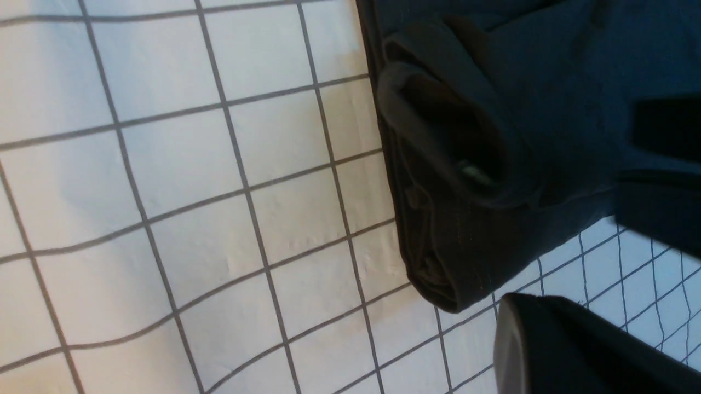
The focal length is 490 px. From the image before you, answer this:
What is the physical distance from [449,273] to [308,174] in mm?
89

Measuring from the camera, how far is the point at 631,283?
402mm

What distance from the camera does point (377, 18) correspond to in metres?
0.25

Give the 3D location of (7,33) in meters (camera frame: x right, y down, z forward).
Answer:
(-0.118, -0.058, 0.169)

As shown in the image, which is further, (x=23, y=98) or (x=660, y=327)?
(x=660, y=327)

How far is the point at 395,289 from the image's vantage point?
0.28 metres

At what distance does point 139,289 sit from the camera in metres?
0.20

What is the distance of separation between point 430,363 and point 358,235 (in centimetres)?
9.6

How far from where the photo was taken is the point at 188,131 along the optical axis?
0.687ft

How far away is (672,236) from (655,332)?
315mm

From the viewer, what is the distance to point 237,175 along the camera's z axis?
22.2 cm

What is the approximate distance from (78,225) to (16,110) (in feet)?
0.15

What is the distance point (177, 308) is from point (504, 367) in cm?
14.9

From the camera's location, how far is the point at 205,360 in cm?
22.2

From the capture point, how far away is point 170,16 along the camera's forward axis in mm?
201

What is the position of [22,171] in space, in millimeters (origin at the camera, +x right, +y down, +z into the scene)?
(-117, -11, 176)

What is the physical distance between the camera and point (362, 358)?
0.27 metres

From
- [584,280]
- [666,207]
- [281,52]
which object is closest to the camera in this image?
[666,207]

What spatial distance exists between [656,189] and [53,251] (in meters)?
0.21

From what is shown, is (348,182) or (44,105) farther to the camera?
(348,182)

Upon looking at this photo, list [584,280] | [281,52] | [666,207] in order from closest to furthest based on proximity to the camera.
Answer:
[666,207]
[281,52]
[584,280]

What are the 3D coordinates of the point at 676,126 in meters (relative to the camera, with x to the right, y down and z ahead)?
(0.127, -0.030, 0.195)
